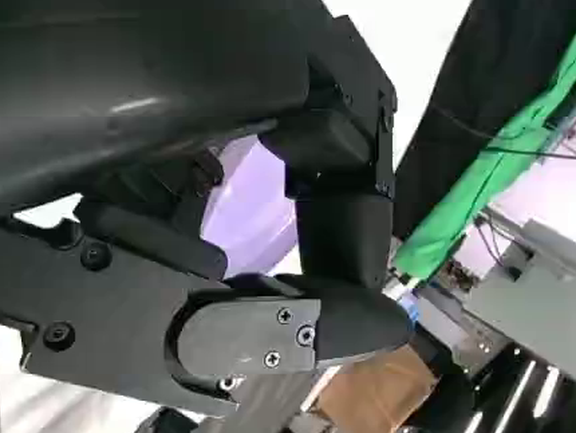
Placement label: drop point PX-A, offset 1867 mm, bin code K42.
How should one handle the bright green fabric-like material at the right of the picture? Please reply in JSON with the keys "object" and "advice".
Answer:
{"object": "bright green fabric-like material", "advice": "Grip it gently by a loose fold, lift it slowly, and keep it clear of the nearby cables."}
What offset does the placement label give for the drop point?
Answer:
1867 mm.
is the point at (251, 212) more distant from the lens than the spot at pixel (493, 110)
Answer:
no
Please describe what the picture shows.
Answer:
The picture shows a close view of a black and grey robotic hand or gripper, with a pale purple object behind it and a cluttered workspace with green material and cables in the background.
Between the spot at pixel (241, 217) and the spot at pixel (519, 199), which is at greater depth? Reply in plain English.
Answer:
Comparing the spot at pixel (241, 217) with the spot at pixel (519, 199), the object at greater depth is the spot at pixel (519, 199).
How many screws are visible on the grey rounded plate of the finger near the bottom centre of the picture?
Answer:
Three screws.
